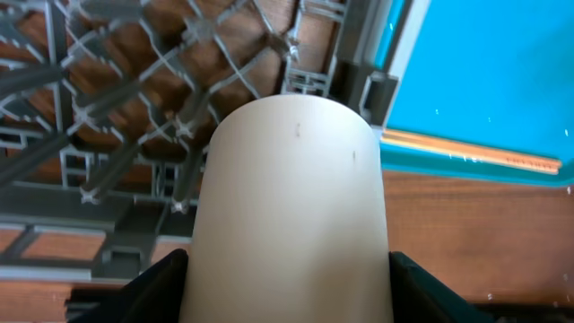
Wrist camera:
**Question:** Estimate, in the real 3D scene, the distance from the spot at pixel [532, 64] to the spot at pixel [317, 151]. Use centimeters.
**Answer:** 30.6 cm

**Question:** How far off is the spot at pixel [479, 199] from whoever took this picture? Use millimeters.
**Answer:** 345 mm

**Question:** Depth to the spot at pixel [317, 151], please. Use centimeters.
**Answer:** 8.4 cm

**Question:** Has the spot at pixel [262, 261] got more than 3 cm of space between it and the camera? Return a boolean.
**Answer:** True

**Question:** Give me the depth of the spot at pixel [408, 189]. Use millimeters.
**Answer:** 323 mm

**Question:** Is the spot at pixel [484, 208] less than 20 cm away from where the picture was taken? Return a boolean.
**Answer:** False

